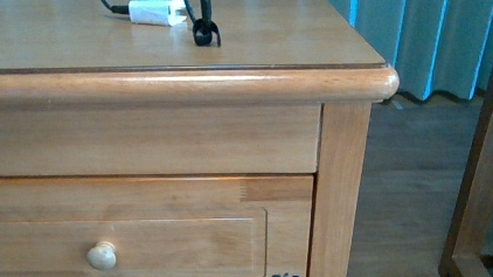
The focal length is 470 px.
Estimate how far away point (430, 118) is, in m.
1.48
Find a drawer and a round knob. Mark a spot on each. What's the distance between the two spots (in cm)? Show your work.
Drawer: at (193, 239), depth: about 42.1 cm
Round knob: at (102, 256), depth: about 40.7 cm
Difference in the image plane: about 8.0 cm
Depth difference = 42.1 - 40.7 = 1.4 cm
Distance = sqrt(difference in the image plane^2 + depth difference^2) = sqrt(8.0^2 + 1.4^2) = 8.1 cm
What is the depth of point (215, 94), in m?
0.34
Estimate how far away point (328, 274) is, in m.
0.44
